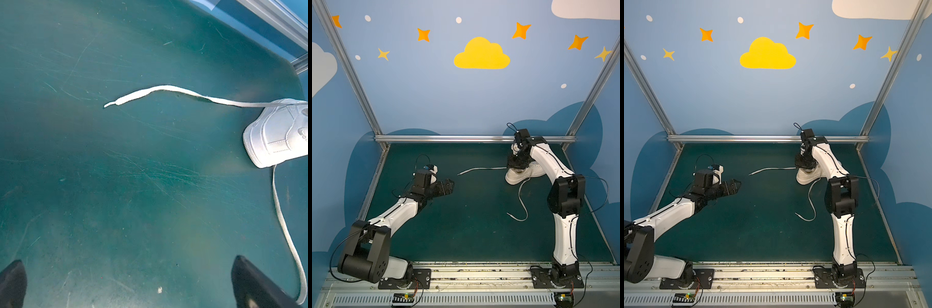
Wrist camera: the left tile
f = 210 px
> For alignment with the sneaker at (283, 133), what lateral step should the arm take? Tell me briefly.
Approximately 26.1 cm to the right.
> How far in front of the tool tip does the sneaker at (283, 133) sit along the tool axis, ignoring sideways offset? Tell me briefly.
24.6 cm more.
